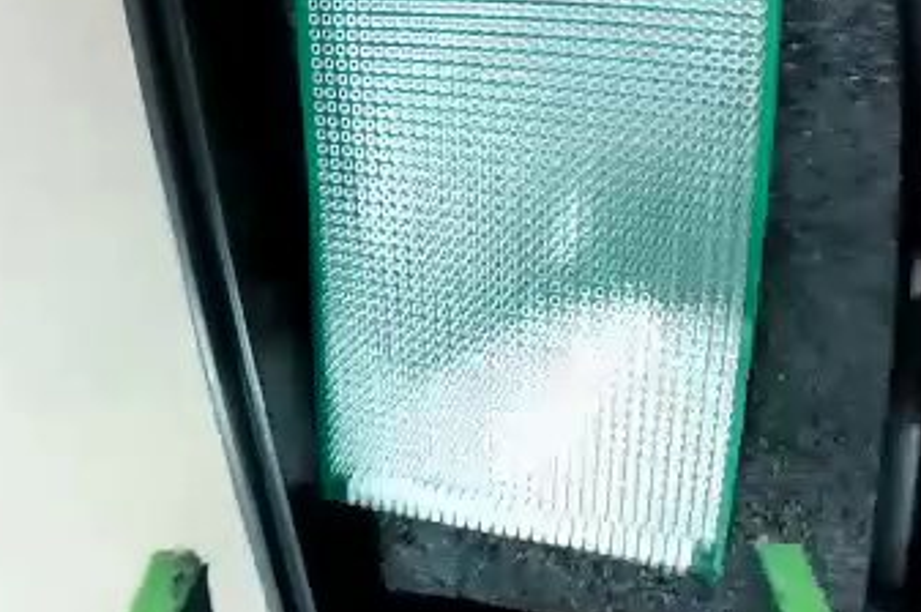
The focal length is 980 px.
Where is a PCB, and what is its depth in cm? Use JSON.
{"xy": [537, 200], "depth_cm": 16.1}
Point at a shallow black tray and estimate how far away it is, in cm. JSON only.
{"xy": [181, 148], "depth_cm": 16.2}
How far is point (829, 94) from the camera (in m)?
0.138
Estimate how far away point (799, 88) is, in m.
0.139
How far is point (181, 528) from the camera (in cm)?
23.7
